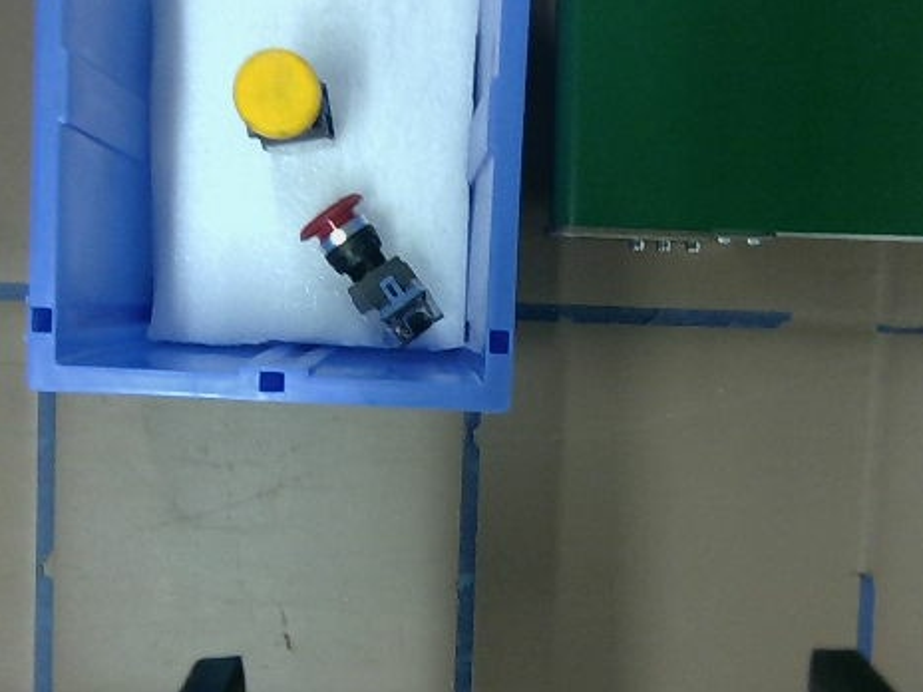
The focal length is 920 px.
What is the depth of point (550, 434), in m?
0.53
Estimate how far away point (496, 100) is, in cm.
38.9
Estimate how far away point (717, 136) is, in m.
0.46
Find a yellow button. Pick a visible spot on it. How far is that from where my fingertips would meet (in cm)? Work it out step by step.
Where the fingertips would meet: pixel (520, 678), depth ≈ 16.0 cm
Yellow button: pixel (277, 94), depth ≈ 40.8 cm
Forward = object depth − fingertip depth = 40.8 − 16.0 = 24.8 cm
Right of the fingertips ≈ -8.8 cm
Down from the fingertips ≈ -16.9 cm
Total distance = √(forward² + right² + down²) = √(24.8² + (-8.8)² + (-16.9)²) = 31.3 cm
